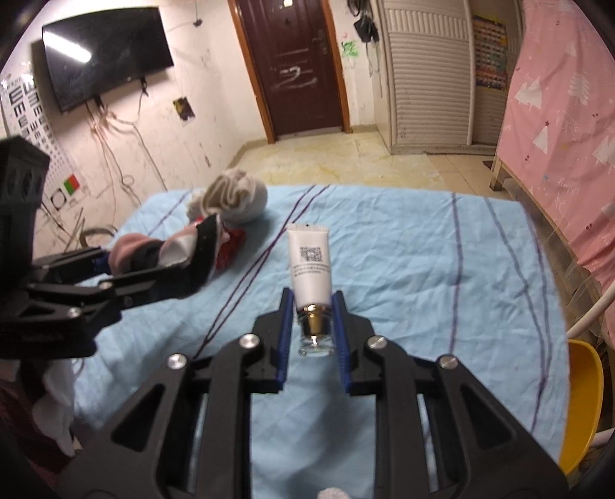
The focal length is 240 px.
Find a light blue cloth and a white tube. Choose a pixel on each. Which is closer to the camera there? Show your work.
Light blue cloth: at (398, 247), depth ≈ 19.1 cm
White tube: at (308, 241), depth ≈ 13.5 cm
Comparison: 13.5 < 19.1
Answer: white tube
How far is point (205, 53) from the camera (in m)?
1.520
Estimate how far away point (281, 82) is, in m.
1.973
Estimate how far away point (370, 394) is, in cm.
6.8
